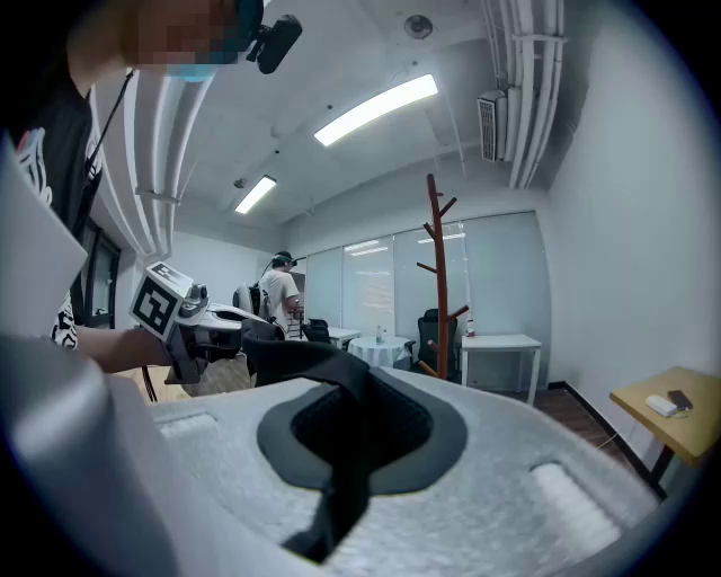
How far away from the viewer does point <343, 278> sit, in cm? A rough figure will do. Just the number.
328
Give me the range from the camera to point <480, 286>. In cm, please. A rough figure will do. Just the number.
205
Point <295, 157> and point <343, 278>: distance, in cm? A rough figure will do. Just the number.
227
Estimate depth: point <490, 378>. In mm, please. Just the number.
1798
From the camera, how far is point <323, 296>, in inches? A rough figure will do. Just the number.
139
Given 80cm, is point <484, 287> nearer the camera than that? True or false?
false
